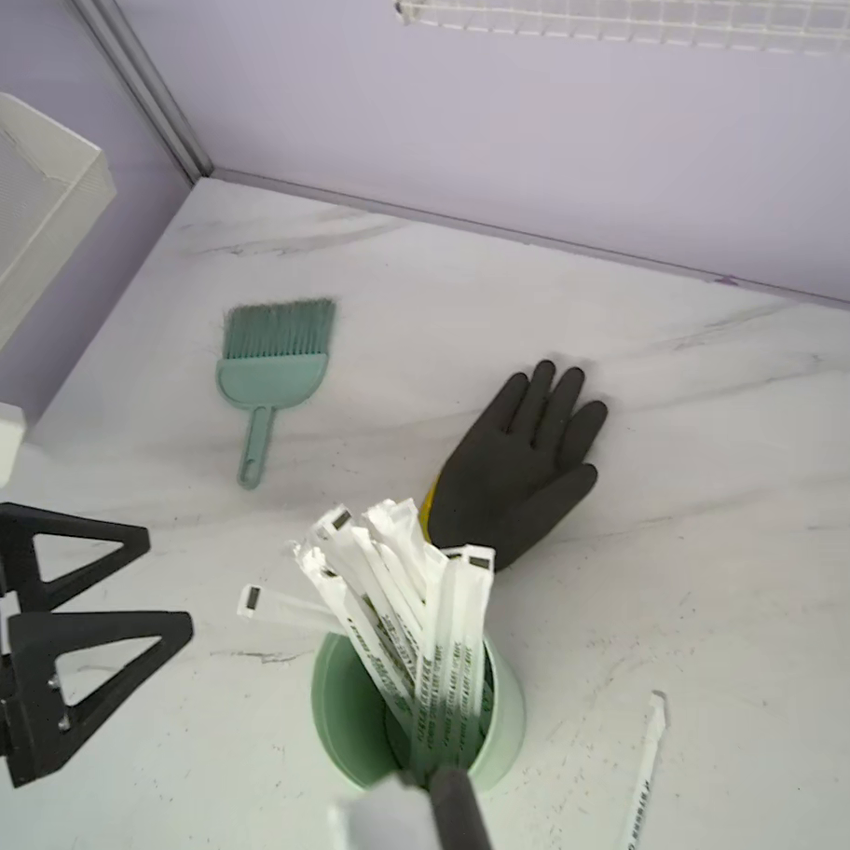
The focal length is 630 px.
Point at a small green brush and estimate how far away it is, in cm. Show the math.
Position in the image: (278, 336)
Opposite edges: (253, 489), (281, 304)
Span in the image = √((281 - 253)² + (489 - 304)²) = 187 px
True span ≈ 18.7 cm
Depth = focal length × true span / span in the image = 630 × 18.7 / 187 = 63.0 cm
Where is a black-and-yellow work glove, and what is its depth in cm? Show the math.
Position in the image: (520, 476)
Opposite edges: (470, 428), (572, 507)
Span in the image = √((572 - 470)² + (507 - 428)²) = 129 px
True span ≈ 10.8 cm
Depth = focal length × true span / span in the image = 630 × 10.8 / 129 = 52.7 cm
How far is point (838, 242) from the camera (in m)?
0.501
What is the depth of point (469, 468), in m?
0.524
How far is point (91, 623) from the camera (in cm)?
27.0
